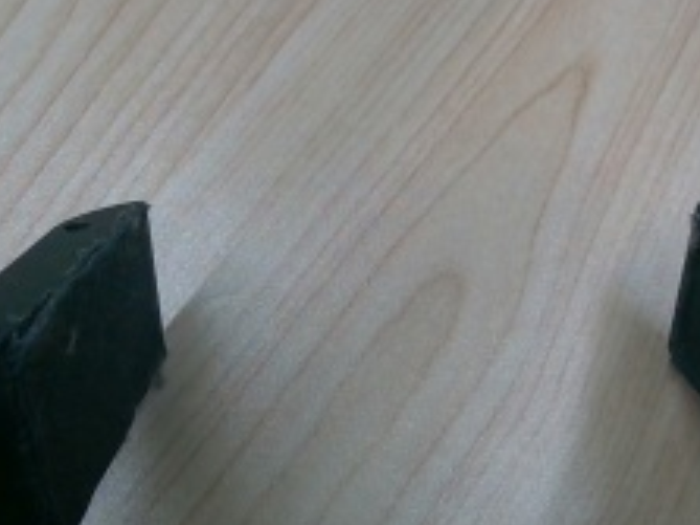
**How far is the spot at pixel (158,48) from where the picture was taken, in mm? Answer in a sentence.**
The camera is separated from the spot at pixel (158,48) by 129 mm.

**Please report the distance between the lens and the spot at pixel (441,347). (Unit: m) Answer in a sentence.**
The camera is separated from the spot at pixel (441,347) by 0.104 m.

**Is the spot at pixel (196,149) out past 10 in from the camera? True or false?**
false

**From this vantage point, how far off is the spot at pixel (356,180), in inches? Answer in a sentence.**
The estimated depth of the spot at pixel (356,180) from the camera is 4.6 in.

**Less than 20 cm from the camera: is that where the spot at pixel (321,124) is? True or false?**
true

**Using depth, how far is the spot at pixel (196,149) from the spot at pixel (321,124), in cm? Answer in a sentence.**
A straight line from the spot at pixel (196,149) to the spot at pixel (321,124) would be 2.2 cm long.

